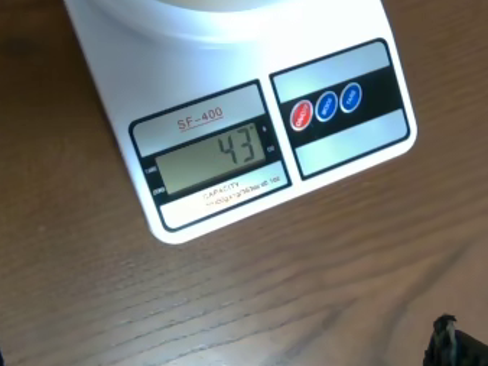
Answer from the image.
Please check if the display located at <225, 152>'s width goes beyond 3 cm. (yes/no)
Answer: no
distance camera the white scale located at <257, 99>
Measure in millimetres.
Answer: 229 mm
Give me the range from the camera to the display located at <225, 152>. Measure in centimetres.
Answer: 22.6 cm
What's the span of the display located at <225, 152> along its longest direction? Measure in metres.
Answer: 0.050 m
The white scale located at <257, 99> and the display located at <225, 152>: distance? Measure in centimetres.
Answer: 3.0 cm
